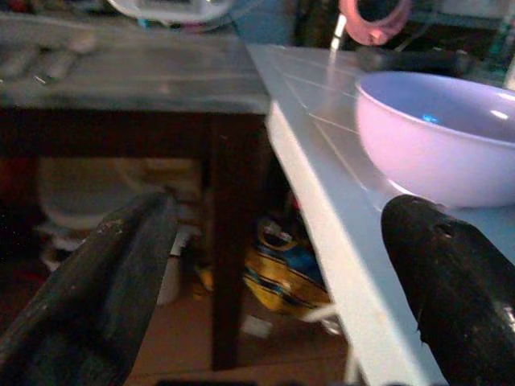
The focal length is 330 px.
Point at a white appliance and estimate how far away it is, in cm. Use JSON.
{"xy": [166, 11], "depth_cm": 59.6}
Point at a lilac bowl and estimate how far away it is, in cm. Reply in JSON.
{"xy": [437, 134], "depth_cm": 16.9}
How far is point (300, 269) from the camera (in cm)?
80.2
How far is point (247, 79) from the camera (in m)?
0.41
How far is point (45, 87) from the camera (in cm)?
33.1
